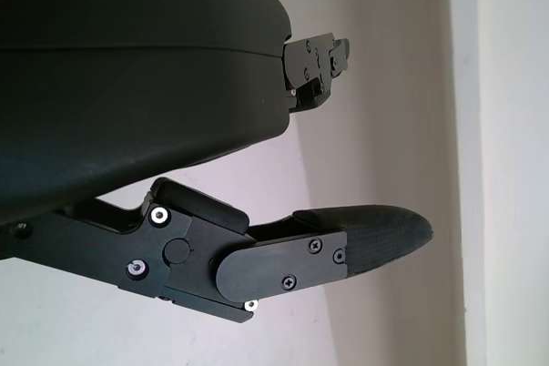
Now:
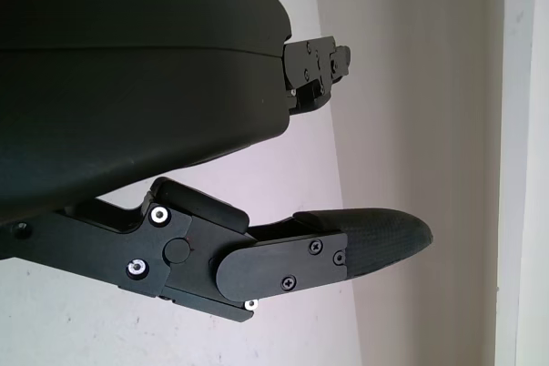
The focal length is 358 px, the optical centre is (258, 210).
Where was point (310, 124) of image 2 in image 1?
[284, 162]
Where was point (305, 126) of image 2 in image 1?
[279, 164]
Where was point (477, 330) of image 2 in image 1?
[455, 354]
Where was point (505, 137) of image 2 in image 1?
[468, 171]
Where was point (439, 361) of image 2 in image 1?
out of view
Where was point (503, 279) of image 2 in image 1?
[476, 304]
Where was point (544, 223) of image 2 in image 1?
[509, 249]
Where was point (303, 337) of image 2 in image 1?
out of view
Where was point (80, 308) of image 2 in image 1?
out of view
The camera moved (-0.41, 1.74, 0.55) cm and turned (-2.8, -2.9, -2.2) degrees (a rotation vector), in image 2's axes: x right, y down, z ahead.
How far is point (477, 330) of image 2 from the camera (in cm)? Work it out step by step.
Same point in image 1: (455, 354)
Lens distortion: small
With the camera's turn undone = (455, 354) rotated by (2.8, 2.9, 2.2) degrees = (470, 346)
Disparity in y = 346 - 330 = 16 px
Pixels from centre = 346 - 210 = 136 px
Depth = (focal length × move down - pixels from centre × move ahead) / disparity = (358 × 1.74 - 136 × 0.55) / 16 = (622.92 - 74.8) / 16 = 548.12 / 16 = 34.3 cm
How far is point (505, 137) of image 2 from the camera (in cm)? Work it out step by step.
Same point in image 1: (468, 171)
Lens distortion: small
With the camera's turn undone = (468, 171) rotated by (2.8, 2.9, 2.2) degrees = (496, 160)
Disparity in y = 160 - 137 = 23 px
Pixels from centre = 160 - 210 = -50 px
Depth = (focal length × move down - pixels from centre × move ahead) / disparity = (358 × 1.74 - (-50) × 0.55) / 23 = (622.92 - (-27.5)) / 23 = 650.42 / 23 = 28.3 cm
